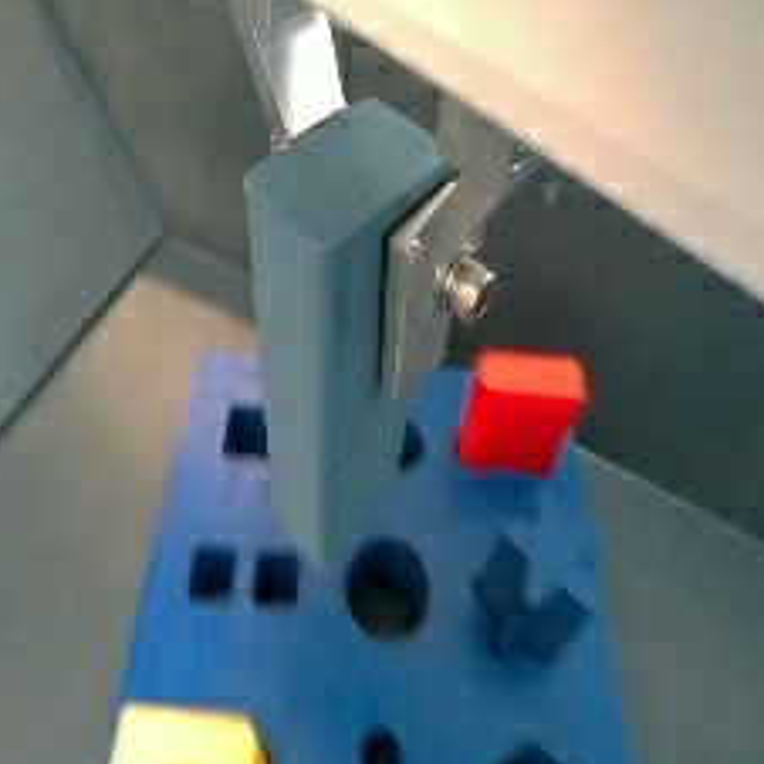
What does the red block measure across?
Roughly 2.1 in

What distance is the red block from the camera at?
Roughly 10.4 in

